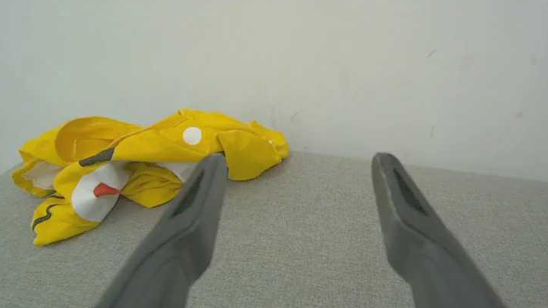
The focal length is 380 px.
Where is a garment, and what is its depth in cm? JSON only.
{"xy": [98, 159], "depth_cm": 31.2}
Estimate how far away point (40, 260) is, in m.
0.297
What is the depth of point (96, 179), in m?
0.320
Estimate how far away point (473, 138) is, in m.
0.611
